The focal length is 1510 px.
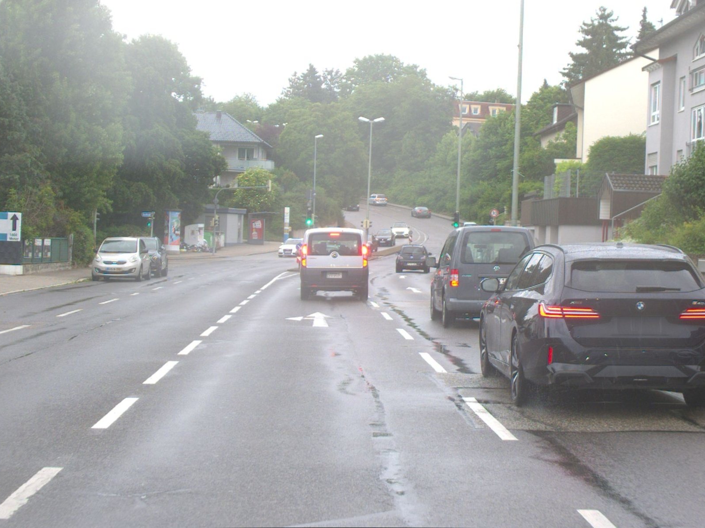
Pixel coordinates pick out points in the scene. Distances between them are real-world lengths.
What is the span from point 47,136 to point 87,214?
413 cm

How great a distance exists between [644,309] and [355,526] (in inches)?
209

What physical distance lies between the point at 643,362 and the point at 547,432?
984mm

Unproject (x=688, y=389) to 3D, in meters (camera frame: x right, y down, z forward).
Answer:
(2.81, 1.05, 12.68)

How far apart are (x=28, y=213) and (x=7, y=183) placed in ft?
6.49

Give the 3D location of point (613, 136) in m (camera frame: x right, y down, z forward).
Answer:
(12.42, -6.05, 72.07)

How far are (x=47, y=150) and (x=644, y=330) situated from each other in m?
46.6

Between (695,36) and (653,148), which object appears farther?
(653,148)

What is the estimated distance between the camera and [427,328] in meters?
26.2

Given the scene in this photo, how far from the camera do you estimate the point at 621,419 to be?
12.7 metres

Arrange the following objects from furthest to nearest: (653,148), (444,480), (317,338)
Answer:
(653,148), (317,338), (444,480)

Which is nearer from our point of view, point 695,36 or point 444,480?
point 444,480

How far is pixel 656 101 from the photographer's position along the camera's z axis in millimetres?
71722

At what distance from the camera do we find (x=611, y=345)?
1263cm

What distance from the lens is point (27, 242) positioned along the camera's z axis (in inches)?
2100

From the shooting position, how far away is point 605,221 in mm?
61603

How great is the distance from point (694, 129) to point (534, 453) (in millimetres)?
48724

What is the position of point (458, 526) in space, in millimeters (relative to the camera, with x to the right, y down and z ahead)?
(564, 1394, 8081)

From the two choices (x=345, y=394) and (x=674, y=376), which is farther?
(x=345, y=394)

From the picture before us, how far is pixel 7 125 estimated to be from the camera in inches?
2211

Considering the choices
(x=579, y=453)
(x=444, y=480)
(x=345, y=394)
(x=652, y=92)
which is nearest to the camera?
(x=444, y=480)

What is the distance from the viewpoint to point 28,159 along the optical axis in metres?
54.9

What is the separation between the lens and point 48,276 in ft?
164
